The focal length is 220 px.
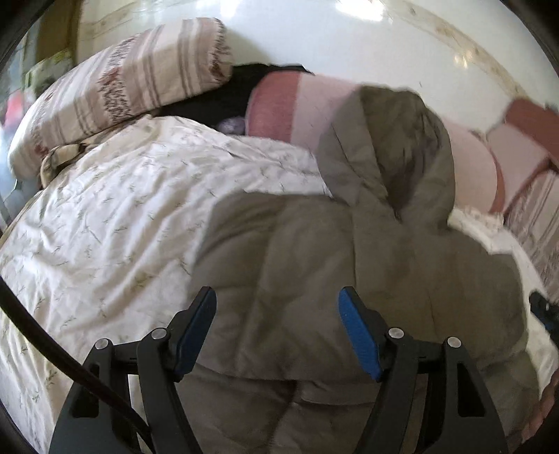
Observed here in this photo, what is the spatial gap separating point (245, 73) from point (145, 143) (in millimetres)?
302

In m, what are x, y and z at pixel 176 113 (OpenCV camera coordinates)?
(-0.239, -0.284, 0.407)

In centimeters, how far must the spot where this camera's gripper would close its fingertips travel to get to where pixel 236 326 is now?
4.1

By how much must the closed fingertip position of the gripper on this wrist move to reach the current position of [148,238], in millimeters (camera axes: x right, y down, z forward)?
(-162, -30, 103)

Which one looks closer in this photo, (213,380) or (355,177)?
(213,380)

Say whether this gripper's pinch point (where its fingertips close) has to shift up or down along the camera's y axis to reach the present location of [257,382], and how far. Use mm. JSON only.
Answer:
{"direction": "down", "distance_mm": 68}

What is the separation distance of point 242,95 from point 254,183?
26.2 cm

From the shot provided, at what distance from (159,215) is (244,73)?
0.429m

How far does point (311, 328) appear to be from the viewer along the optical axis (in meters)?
0.133

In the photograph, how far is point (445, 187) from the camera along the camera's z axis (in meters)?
0.285

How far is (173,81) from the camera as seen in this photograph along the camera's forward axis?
1.090 ft

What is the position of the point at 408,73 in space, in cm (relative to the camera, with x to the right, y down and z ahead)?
(42.5, -52.8, 46.1)

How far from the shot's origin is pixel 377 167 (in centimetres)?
28.9

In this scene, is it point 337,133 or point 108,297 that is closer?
point 108,297

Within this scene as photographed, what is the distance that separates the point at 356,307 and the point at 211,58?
490 mm

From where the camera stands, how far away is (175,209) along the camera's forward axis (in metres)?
0.283

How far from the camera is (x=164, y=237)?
240 millimetres

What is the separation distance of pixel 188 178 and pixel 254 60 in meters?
0.497

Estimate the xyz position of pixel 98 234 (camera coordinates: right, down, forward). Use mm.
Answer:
(-254, 0, 225)

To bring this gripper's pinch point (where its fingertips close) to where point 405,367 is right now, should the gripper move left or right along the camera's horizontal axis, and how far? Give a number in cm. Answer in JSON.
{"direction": "right", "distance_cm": 4.3}

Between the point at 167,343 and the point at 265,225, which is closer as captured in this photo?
the point at 167,343

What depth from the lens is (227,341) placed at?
0.131m

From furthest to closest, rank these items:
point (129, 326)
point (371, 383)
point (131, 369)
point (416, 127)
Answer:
point (416, 127) → point (129, 326) → point (371, 383) → point (131, 369)

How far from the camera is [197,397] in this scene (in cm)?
10.8

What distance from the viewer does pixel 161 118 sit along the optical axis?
395 mm

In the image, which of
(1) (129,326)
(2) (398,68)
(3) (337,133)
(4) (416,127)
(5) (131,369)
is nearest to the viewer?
(5) (131,369)

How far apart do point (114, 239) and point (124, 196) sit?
100 mm
